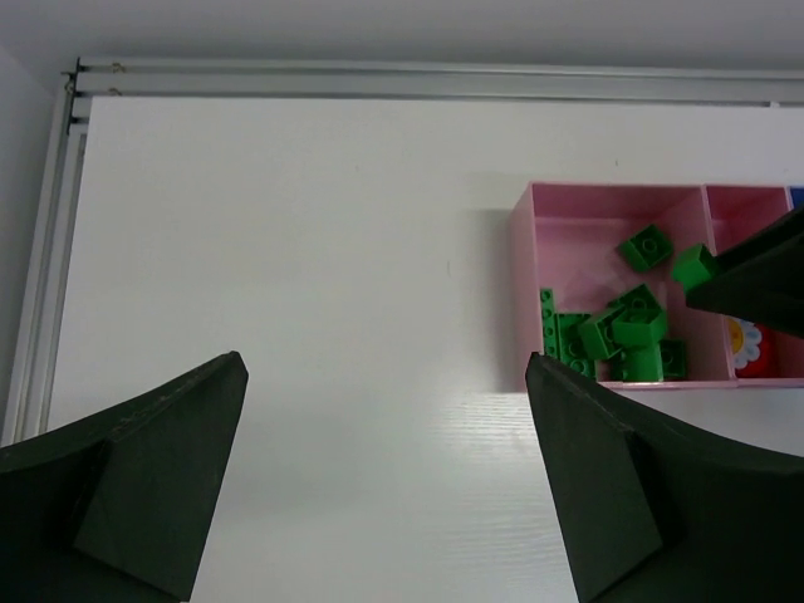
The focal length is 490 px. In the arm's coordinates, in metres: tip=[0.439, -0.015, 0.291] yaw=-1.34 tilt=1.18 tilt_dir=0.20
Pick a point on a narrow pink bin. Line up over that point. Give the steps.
Narrow pink bin: pixel (568, 226)
Spot straight below the gripper: (379, 423)
Offset right in the image ≈ 0.177 m
Offset up in the image ≈ 0.178 m
Image right, in the arm's axes = (cos(yaw), sin(yaw)) = (cos(-1.34), sin(-1.34)) = (0.229, -0.973)
Image up, in the arm's axes = (-sin(yaw), cos(yaw)) = (0.973, 0.229)
Move = offset right × image right + offset up × image up = 0.177 × (0.229, -0.973) + 0.178 × (0.973, 0.229) = (0.214, -0.131) m
Target = tip + move = (0.439, -0.015) + (0.214, -0.131) = (0.653, -0.146) m
Length of the move = √(0.214² + (-0.131)²) = 0.251 m
Lined up to begin with (within 0.02 m)? 0.251 ≥ 0.02, so no
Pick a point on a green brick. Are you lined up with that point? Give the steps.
Green brick: pixel (648, 248)
Spot straight below the gripper: (379, 423)
Offset right in the image ≈ 0.246 m
Offset up in the image ≈ 0.152 m
Image right, in the arm's axes = (cos(yaw), sin(yaw)) = (cos(-1.34), sin(-1.34)) = (0.229, -0.973)
Image up, in the arm's axes = (-sin(yaw), cos(yaw)) = (0.973, 0.229)
Move = offset right × image right + offset up × image up = 0.246 × (0.229, -0.973) + 0.152 × (0.973, 0.229) = (0.204, -0.205) m
Target = tip + move = (0.439, -0.015) + (0.204, -0.205) = (0.643, -0.220) m
Length of the move = √(0.204² + (-0.205)²) = 0.289 m
Lined up (within 0.02 m)? 0.289 ≥ 0.02, so no
